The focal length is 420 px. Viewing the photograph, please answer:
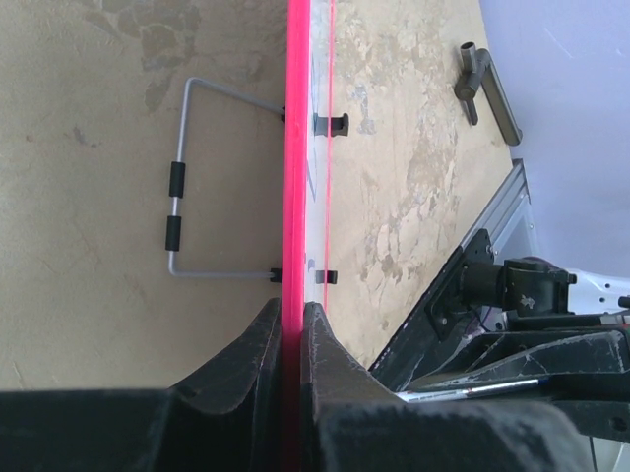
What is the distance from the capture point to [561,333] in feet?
0.831

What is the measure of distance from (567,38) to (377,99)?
1.207 feet

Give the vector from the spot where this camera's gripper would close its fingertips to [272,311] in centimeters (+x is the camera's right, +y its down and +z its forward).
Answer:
(-0.6, -0.3, -2.1)

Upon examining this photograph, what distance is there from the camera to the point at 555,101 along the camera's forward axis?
69.5cm

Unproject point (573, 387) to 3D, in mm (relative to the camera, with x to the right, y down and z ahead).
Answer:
(153, 90, 246)

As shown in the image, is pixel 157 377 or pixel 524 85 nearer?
pixel 157 377

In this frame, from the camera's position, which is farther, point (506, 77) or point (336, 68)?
point (506, 77)

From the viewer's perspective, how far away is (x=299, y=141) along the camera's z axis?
115 mm

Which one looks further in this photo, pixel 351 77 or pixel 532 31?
pixel 532 31

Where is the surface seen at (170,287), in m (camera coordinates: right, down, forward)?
(-0.111, 0.040, 0.326)

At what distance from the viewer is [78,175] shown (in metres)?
0.278

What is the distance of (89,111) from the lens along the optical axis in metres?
0.281

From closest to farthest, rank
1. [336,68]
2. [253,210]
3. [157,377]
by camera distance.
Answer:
[157,377] → [253,210] → [336,68]

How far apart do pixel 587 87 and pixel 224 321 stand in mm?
658

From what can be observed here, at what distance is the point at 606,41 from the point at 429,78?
281 mm

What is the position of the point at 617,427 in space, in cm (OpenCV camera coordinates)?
(16.4, 10.4, 22.4)

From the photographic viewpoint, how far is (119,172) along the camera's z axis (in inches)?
11.64

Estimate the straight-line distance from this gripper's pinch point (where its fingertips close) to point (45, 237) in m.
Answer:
0.203

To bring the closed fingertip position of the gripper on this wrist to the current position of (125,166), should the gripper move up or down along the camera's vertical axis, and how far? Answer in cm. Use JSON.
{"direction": "up", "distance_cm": 7.4}

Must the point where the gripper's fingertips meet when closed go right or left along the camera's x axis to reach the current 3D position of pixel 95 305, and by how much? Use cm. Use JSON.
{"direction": "left", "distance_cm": 14.3}

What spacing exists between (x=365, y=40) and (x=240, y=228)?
266mm

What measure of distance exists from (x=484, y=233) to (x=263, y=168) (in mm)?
453

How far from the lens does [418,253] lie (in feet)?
1.867

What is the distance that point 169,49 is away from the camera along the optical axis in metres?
0.317

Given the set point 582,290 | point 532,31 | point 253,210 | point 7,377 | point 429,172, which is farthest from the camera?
point 532,31

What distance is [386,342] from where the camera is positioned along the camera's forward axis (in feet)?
1.736

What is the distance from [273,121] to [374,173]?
156 mm
